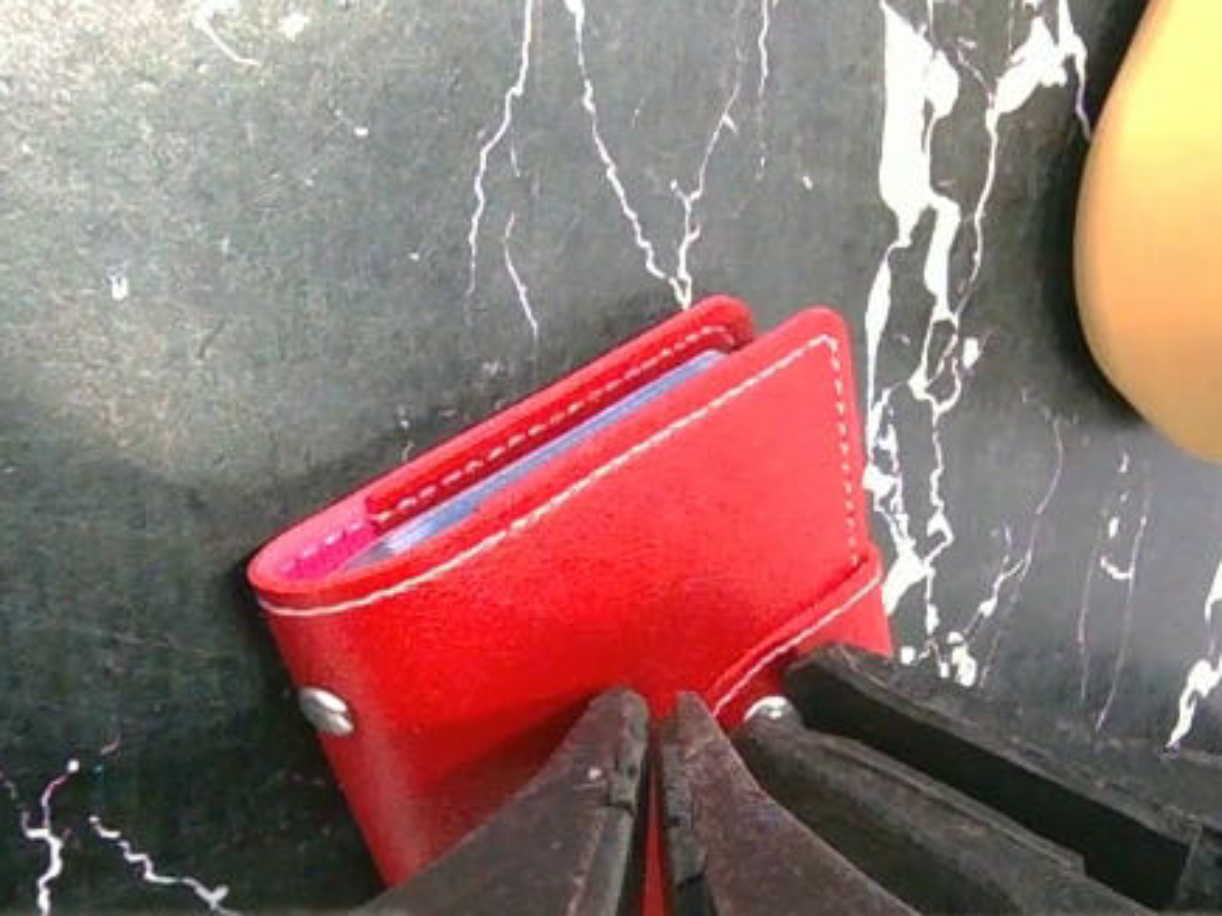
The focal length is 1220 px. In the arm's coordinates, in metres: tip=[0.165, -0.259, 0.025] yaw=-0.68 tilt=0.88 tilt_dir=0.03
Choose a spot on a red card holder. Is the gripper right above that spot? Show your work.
Red card holder: at (664, 566)
Spot straight below the gripper: (568, 677)
Gap right in the picture ≈ 0.002 m
Gap up in the picture ≈ 0.020 m
Picture right, in the arm's axes = (cos(yaw), sin(yaw)) = (cos(-0.68), sin(-0.68)) = (0.778, -0.629)
Picture up, in the arm's axes = (-sin(yaw), cos(yaw)) = (0.629, 0.778)
Move = gap right × picture right + gap up × picture up = 0.002 × (0.778, -0.629) + 0.020 × (0.629, 0.778) = (0.014, 0.014) m
Goal = tip + move = (0.165, -0.259) + (0.014, 0.014) = (0.179, -0.245) m
Distance to move = √(0.014² + 0.014²) = 0.01980 m
Lined up (within 0.02 m)? 0.01980 < 0.02, so yes
